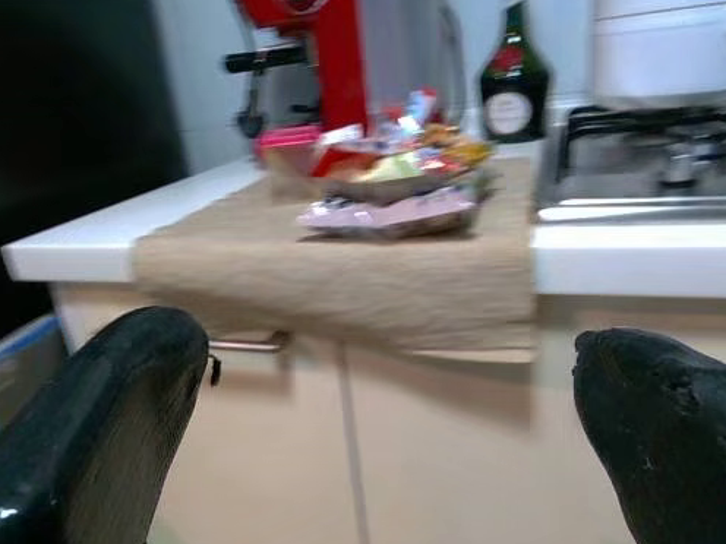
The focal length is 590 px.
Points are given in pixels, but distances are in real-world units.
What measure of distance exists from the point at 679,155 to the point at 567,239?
4.96 inches

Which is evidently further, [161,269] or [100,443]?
[161,269]

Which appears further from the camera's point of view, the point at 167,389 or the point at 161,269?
the point at 161,269

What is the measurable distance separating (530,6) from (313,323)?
0.650 meters

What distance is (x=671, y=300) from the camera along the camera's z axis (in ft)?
1.347

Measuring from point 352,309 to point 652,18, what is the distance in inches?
18.01

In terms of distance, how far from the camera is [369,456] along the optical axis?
1.794 feet

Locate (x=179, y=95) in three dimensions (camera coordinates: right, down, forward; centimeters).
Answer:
(-33.1, -31.7, 106.6)

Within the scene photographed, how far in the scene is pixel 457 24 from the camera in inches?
35.60

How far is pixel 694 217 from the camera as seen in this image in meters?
0.432

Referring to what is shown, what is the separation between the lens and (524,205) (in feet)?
1.598

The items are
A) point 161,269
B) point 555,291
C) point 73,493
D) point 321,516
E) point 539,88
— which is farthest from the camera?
point 539,88

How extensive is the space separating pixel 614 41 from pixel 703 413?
704 mm

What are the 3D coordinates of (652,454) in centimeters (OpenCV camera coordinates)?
(3.8, 2.4, 7.9)

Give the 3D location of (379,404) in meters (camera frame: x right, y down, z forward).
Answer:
(0.015, 0.117, 0.520)

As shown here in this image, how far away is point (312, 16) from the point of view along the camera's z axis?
74.6 centimetres

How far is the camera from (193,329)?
3.80 inches

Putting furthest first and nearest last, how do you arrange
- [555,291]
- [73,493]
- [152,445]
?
1. [555,291]
2. [152,445]
3. [73,493]

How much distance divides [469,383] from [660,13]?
0.443m

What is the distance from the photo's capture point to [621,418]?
3.44 inches

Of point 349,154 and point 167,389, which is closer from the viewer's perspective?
point 167,389

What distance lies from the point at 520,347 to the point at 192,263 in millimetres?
270

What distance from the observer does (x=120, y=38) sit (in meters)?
0.926
